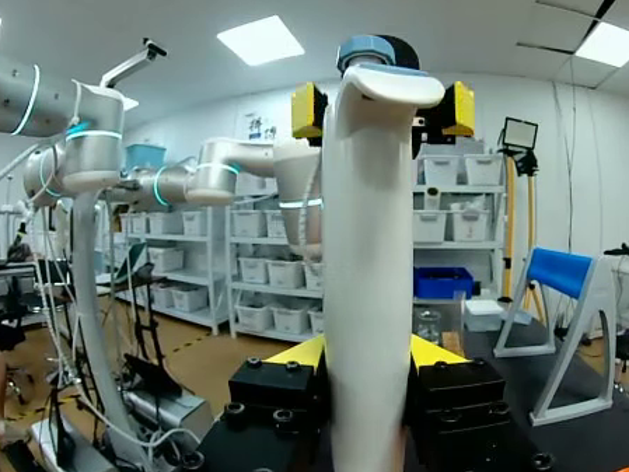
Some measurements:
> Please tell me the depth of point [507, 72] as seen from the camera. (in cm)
211.1 centimetres, roughly.
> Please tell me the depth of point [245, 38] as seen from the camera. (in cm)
204.7 centimetres, roughly.
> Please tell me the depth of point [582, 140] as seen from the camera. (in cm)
190.7 centimetres, roughly.
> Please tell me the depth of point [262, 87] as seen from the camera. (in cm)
309.5 centimetres, roughly.
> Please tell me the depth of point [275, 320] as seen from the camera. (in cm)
255.9 centimetres, roughly.
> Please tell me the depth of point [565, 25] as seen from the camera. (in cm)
116.4 centimetres, roughly.
